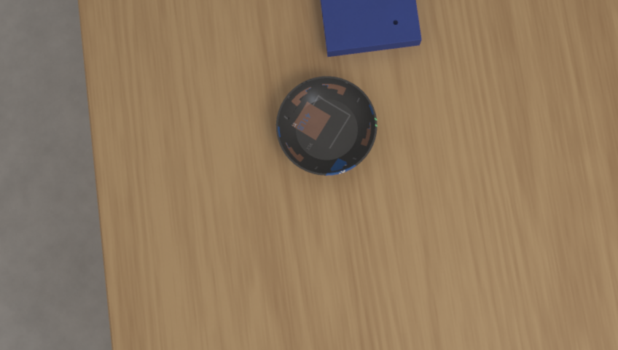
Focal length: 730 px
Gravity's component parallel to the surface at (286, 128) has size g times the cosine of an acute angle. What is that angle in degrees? 42
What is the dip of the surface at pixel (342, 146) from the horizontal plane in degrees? 0
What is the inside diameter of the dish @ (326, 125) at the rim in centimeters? 8.7
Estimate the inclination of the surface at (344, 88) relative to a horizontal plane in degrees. 52
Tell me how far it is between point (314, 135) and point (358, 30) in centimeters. 10.5
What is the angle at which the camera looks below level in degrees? 82
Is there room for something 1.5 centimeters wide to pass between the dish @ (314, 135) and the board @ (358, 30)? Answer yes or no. Yes
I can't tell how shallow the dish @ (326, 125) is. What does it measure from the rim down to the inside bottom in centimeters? 1.8
